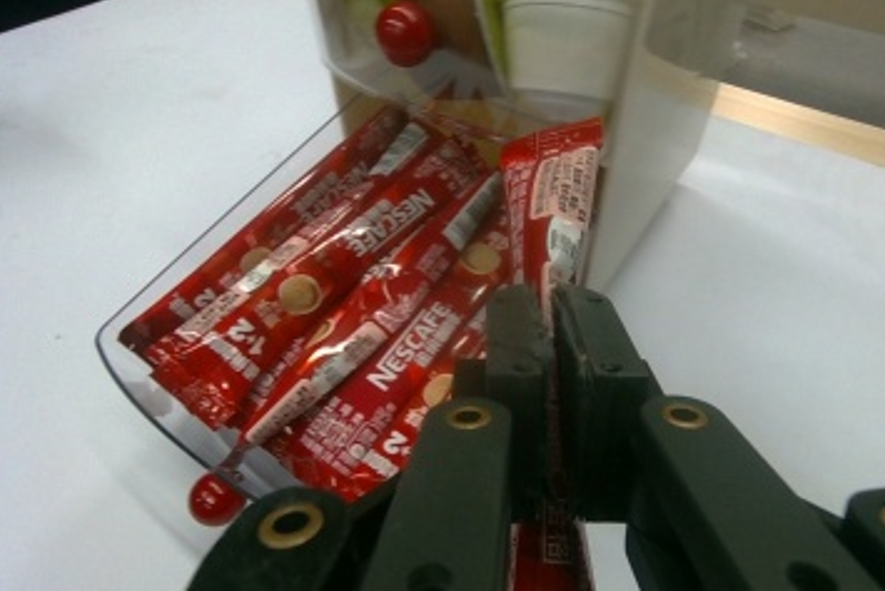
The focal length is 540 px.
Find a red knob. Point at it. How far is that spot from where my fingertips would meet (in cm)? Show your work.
Where the fingertips would meet: at (535, 323), depth ~ 11.2 cm
Red knob: at (407, 38), depth ~ 15.1 cm
Ahead = object depth - fingertip depth = 15.1 - 11.2 = 3.9 cm
Right of the fingertips ~ -3.3 cm
Down from the fingertips ~ -7.7 cm
Straight-line distance = sqrt(ahead**2 + right**2 + down**2) = sqrt(3.9**2 + (-3.3)**2 + (-7.7)**2) = 9.2 cm
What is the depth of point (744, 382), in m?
0.24
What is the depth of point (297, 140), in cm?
35.6
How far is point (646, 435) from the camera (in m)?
0.07
